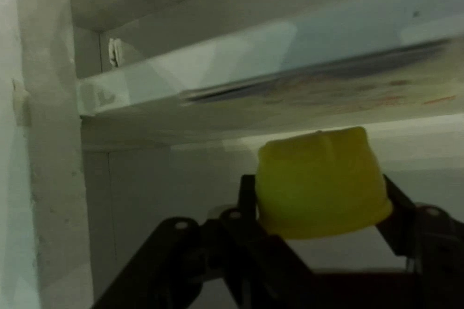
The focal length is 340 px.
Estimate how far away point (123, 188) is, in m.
0.766
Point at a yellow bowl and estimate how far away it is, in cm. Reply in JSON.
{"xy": [321, 188], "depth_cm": 12.4}
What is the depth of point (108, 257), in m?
0.787
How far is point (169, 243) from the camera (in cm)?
10.5
